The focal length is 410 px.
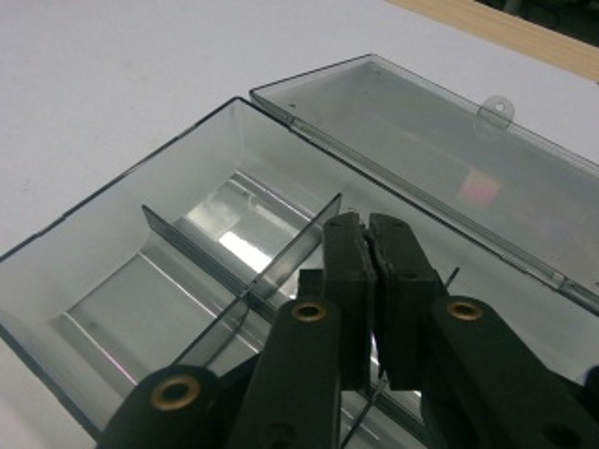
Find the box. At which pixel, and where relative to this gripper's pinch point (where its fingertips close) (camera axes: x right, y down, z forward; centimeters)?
(109, 281), offset (-9.9, 1.7, 7.2)

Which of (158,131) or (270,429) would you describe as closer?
(270,429)

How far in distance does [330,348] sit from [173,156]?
0.13 metres

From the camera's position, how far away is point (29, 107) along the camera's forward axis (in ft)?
0.81

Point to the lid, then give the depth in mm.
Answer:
[493, 188], 221 mm

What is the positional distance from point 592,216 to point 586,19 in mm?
1958

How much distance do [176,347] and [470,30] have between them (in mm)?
328

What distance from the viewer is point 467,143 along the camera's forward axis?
0.24 metres

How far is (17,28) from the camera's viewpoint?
0.956 feet

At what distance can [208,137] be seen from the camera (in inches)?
7.36

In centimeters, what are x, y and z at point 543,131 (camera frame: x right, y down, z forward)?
(15.8, -6.0, 25.2)

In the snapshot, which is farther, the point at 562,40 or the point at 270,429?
the point at 562,40

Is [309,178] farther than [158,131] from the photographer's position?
No

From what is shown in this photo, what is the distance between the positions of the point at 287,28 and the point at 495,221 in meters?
0.21

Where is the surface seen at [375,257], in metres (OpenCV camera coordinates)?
(0.017, 0.007, 0.090)

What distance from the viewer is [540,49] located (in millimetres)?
316

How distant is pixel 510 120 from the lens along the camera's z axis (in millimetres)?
246

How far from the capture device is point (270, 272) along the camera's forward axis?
16.6 centimetres

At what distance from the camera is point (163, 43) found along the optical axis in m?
0.29
